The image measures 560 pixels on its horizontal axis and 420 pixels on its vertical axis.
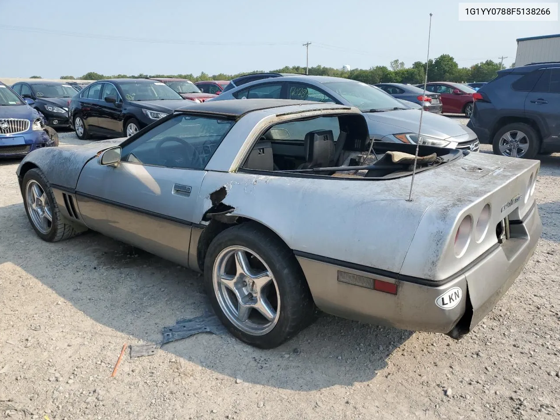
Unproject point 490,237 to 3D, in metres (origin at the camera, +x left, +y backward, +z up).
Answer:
(-1.12, -2.41, -0.15)

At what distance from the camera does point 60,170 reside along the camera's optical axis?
4093 mm

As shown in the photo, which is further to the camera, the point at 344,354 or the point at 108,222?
the point at 108,222

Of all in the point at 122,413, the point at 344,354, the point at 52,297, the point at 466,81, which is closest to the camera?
the point at 122,413

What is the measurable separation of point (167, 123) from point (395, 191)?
78.1 inches

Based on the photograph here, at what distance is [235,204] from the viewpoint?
272 cm

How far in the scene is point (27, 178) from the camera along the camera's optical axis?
4.48 m

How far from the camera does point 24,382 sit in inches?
98.4

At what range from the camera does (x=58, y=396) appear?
2.39m

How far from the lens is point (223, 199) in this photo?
110 inches

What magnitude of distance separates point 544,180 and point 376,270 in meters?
5.83

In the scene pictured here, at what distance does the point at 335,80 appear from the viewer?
23.4 ft

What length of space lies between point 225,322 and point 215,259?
409mm

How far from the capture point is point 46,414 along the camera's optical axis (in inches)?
89.5

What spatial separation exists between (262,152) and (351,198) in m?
0.97

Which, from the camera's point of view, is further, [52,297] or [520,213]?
[52,297]

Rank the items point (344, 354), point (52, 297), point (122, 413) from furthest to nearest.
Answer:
point (52, 297) → point (344, 354) → point (122, 413)

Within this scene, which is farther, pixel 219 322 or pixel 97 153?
pixel 97 153

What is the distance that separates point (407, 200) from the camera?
2223 mm

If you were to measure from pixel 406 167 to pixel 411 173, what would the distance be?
0.73 feet

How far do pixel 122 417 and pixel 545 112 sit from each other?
7.78 metres

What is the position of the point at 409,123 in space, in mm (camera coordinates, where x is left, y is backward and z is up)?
(-1796, -6276, 1203)

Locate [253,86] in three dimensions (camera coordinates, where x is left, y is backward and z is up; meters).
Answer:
(0.44, -7.48, 2.05)
